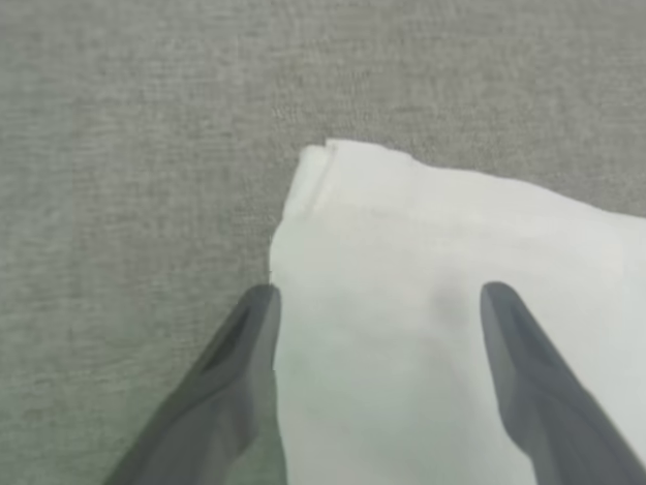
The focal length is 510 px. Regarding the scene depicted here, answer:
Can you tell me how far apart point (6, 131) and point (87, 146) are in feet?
0.063

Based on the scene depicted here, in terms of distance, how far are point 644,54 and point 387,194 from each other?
109mm

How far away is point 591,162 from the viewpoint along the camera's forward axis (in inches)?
5.87

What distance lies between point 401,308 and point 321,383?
0.091 feet

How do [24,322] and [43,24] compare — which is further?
[43,24]

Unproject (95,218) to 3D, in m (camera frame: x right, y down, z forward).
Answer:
(-0.055, -0.006, 0.133)

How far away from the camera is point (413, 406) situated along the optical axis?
0.126 m

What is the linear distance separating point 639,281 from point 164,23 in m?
0.156

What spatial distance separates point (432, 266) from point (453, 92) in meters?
0.055

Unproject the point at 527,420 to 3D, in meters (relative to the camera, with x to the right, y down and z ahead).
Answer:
(0.032, 0.028, 0.074)

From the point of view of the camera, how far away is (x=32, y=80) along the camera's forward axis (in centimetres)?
14.2

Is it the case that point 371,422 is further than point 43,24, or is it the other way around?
point 43,24

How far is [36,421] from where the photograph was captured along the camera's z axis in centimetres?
12.0

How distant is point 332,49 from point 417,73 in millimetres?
26

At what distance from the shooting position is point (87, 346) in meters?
0.125

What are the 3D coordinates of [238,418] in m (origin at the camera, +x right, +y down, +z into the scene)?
(-0.013, 0.027, 0.081)

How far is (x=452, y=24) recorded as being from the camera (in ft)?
0.522

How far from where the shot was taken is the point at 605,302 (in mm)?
137

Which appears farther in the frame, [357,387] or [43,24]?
[43,24]

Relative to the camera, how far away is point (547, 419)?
0.070 meters

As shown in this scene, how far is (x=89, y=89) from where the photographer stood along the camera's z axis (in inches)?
5.61
